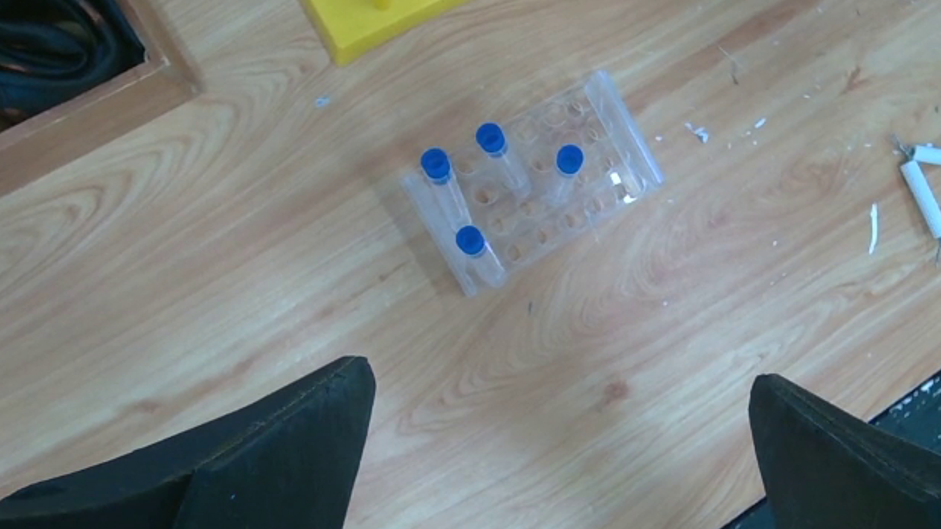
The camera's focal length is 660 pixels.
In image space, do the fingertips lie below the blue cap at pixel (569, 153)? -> yes
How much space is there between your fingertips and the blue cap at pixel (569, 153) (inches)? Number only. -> 7.6
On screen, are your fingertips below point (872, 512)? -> no
